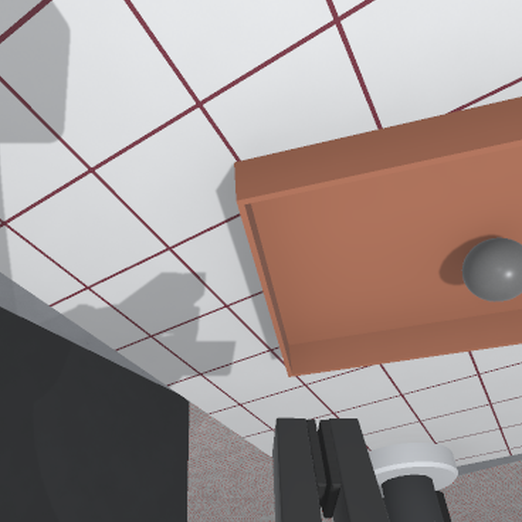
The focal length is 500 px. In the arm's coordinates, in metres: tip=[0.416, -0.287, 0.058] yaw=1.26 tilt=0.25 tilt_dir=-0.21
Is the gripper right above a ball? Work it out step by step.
Ball: pixel (498, 270)
Going straight down, the gripper lands at: (274, 149)
Error right in the picture: about 0.098 m
Error up in the picture: about -0.042 m
Picture right, in the arm's axes = (cos(yaw), sin(yaw)) = (cos(1.26), sin(1.26)) = (0.306, 0.952)
Picture up, in the arm's axes = (-sin(yaw), cos(yaw)) = (-0.952, 0.306)
Move = error right * picture right + error up * picture up = 0.098 * (0.306, 0.952) + (-0.042) * (-0.952, 0.306) = (0.070, 0.080) m
New position = tip + move = (0.416, -0.287) + (0.070, 0.080) = (0.486, -0.207) m
Distance to move = sqrt(0.070^2 + 0.080^2) = 0.106 m
Lined up (within 0.02 m)? 0.106 >= 0.02, so no
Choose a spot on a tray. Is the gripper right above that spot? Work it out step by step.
Tray: pixel (421, 224)
Going straight down, the gripper lands at: (274, 149)
Error right in the picture: about 0.069 m
Error up in the picture: about -0.037 m
Picture right, in the arm's axes = (cos(yaw), sin(yaw)) = (cos(1.26), sin(1.26)) = (0.306, 0.952)
Picture up, in the arm's axes = (-sin(yaw), cos(yaw)) = (-0.952, 0.306)
Move = error right * picture right + error up * picture up = 0.069 * (0.306, 0.952) + (-0.037) * (-0.952, 0.306) = (0.056, 0.054) m
New position = tip + move = (0.416, -0.287) + (0.056, 0.054) = (0.472, -0.233) m
Distance to move = sqrt(0.056^2 + 0.054^2) = 0.078 m
Lined up (within 0.02 m)? 0.078 >= 0.02, so no
